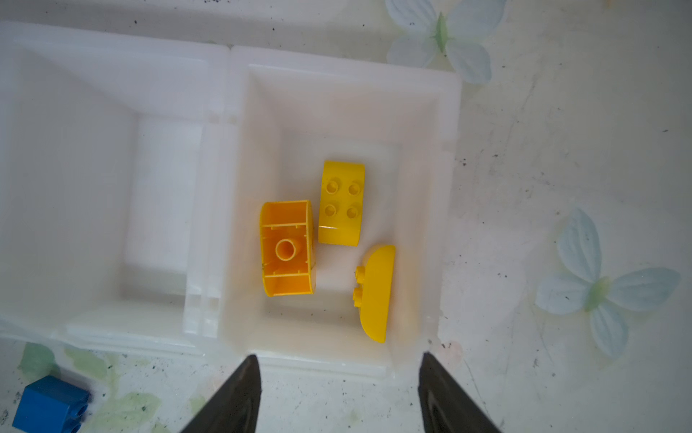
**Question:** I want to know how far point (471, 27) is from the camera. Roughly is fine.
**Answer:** Its depth is about 21 cm.

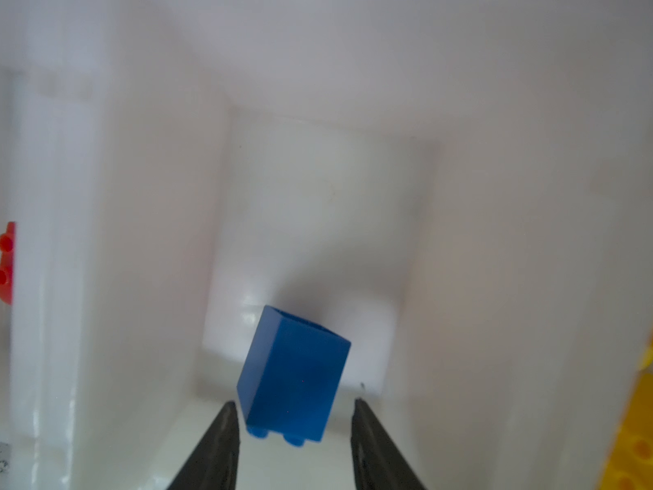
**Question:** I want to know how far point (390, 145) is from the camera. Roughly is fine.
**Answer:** Its depth is about 14 cm.

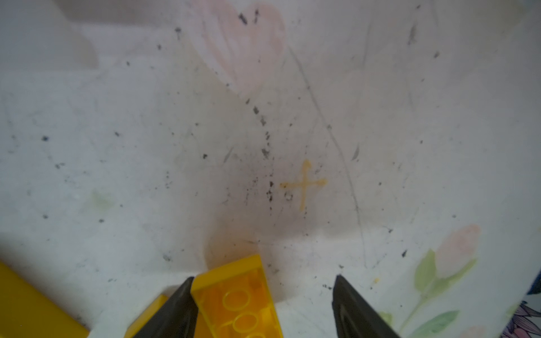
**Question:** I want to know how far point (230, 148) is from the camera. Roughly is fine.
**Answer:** Its depth is about 9 cm.

